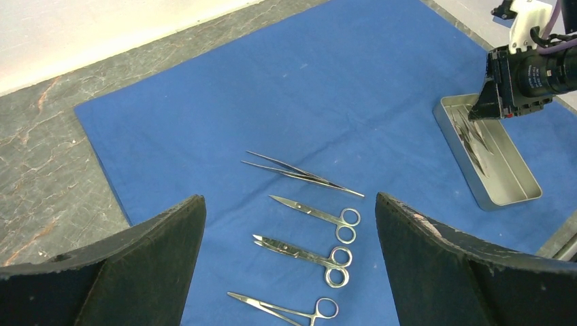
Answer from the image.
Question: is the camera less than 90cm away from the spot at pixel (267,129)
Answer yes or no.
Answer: Yes.

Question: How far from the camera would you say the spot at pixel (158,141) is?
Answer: Around 46.1cm.

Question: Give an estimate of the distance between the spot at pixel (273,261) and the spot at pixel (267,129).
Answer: Around 20.9cm.

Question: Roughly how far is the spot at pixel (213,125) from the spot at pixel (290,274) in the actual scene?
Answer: Around 26.1cm.

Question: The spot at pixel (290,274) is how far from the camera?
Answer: Around 38.5cm.

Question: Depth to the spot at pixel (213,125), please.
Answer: Around 48.0cm.

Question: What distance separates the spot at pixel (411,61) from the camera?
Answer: Around 57.5cm.

